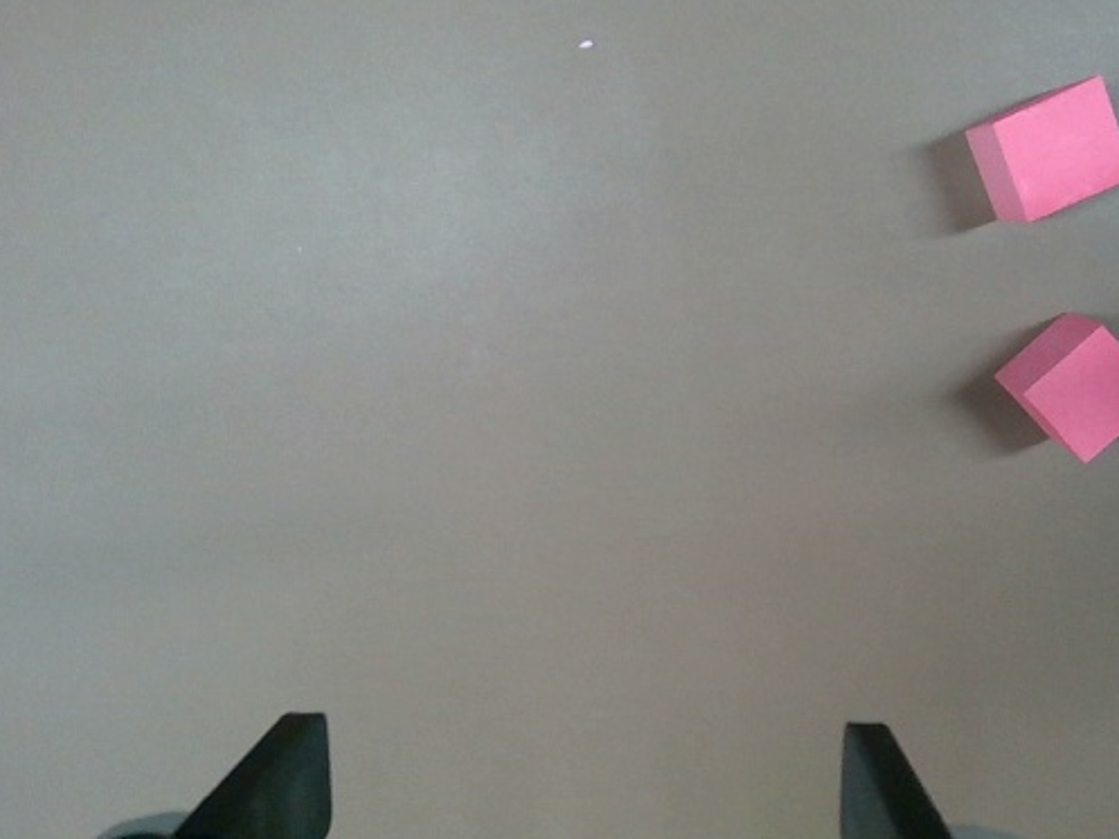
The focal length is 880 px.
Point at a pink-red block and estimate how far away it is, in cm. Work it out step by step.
Location: (1052, 151)
Edge pixels: (1031, 102), (1072, 202)
Size in pixels = sqrt((1072 - 1031)^2 + (202 - 102)^2) = 108 px
Physical size: about 6.0 cm
Depth = focal length * physical size / size in pixels = 880 * 6.0 / 108 = 48.9 cm
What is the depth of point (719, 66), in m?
0.537
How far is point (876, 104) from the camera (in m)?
0.535
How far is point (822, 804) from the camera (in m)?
0.662
